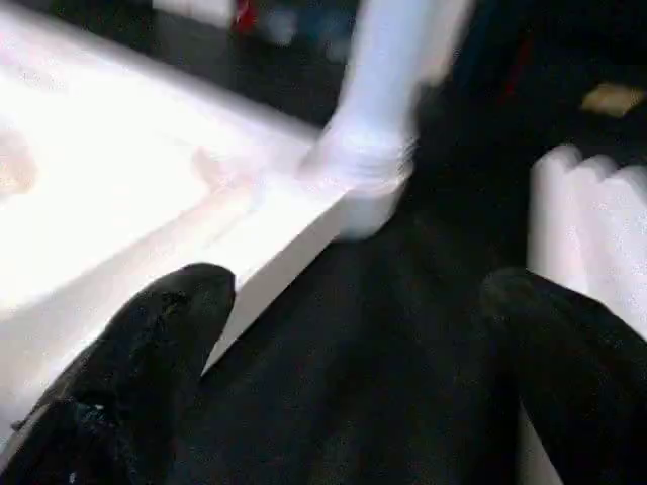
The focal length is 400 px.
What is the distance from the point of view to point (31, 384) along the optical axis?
140 millimetres

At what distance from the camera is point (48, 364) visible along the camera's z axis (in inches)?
5.78

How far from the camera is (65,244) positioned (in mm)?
202

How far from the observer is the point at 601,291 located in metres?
0.224
